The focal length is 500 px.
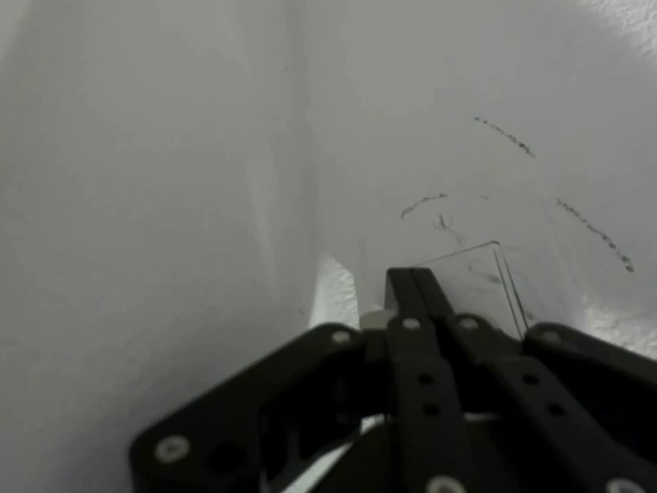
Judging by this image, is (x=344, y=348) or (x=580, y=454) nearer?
(x=580, y=454)

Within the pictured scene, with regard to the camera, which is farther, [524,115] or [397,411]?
[524,115]

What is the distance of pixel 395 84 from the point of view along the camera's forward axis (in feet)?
0.803

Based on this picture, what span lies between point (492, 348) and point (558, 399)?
0.025 m

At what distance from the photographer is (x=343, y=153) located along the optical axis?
0.777ft

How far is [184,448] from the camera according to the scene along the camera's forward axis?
8.5 centimetres

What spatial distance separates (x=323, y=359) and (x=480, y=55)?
0.178 meters

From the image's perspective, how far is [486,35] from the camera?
23.5 centimetres

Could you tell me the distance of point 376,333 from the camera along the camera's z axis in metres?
0.132

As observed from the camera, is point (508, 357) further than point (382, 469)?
Yes

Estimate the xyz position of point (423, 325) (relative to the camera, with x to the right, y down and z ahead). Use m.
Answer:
(0.024, 0.020, 0.127)

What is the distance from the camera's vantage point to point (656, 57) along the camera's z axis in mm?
188

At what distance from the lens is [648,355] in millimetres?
141

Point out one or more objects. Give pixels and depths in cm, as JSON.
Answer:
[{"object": "flat white switch", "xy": [477, 276], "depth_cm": 17.4}]

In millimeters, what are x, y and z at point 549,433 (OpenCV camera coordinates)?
(36, 30, 83)

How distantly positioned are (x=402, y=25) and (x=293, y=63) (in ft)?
0.200

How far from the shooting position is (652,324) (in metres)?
0.144

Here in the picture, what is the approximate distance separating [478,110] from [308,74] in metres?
0.104
